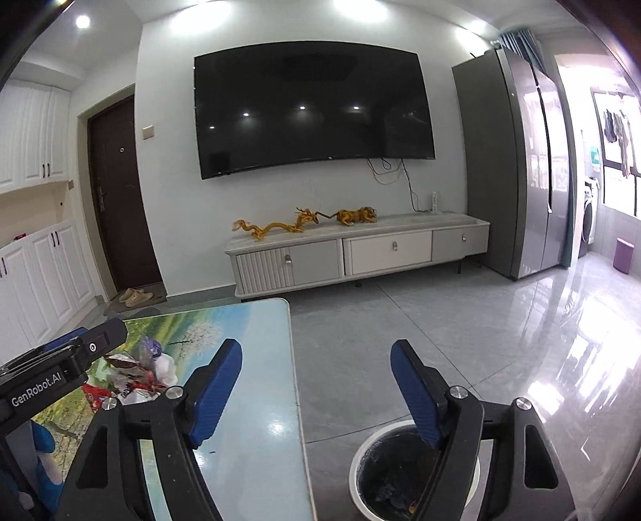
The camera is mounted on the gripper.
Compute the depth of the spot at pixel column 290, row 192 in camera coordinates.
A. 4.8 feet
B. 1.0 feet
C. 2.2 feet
A
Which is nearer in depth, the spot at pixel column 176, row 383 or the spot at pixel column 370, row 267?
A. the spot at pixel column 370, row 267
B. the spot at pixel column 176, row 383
B
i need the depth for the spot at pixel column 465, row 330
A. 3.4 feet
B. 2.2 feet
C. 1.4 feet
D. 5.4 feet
A
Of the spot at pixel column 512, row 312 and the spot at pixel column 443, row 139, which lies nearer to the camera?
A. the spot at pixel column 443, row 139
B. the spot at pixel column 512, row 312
B
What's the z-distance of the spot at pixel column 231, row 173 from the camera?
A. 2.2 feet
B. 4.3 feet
B
